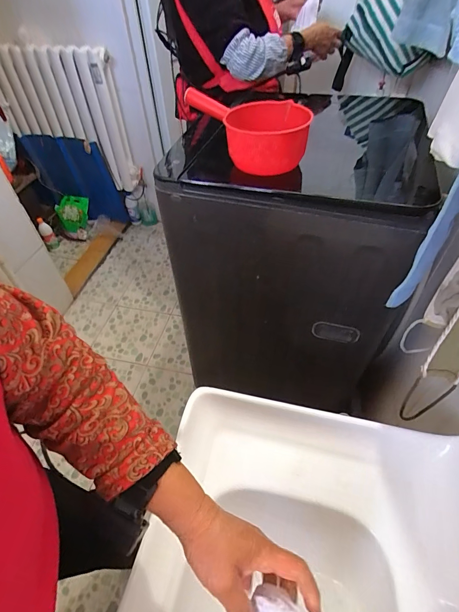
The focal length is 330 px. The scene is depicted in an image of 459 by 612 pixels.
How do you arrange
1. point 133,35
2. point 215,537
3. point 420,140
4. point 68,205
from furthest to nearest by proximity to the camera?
point 68,205, point 133,35, point 420,140, point 215,537

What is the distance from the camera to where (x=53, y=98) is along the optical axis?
1.413 meters

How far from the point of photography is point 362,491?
519 millimetres

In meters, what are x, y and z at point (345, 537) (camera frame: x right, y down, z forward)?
(0.185, 0.370, 0.529)

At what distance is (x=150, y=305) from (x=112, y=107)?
33.80 inches

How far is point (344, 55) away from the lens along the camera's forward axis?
1062mm

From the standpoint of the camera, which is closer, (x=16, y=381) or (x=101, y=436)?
(x=16, y=381)

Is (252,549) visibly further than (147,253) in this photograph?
No

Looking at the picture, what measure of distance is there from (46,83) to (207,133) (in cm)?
88.7

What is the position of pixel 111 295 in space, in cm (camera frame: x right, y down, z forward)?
(-59.0, -5.2, 164.9)

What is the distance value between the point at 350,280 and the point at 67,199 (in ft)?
5.266

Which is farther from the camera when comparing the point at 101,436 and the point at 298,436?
the point at 298,436

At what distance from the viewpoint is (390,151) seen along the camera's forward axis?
106.4 centimetres

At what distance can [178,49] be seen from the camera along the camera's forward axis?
0.976 meters

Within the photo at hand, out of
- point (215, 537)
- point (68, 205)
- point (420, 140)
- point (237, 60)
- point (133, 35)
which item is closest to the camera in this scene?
point (215, 537)

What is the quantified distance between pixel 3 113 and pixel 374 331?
1.805 meters

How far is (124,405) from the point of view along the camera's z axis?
0.337m

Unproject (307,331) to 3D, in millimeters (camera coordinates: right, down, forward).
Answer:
(193, 64, 821)

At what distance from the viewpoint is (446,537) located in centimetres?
45.5

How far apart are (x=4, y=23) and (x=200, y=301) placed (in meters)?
1.329

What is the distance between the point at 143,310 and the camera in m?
1.581

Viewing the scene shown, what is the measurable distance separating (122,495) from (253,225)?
488 millimetres

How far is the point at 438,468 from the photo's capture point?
493 millimetres
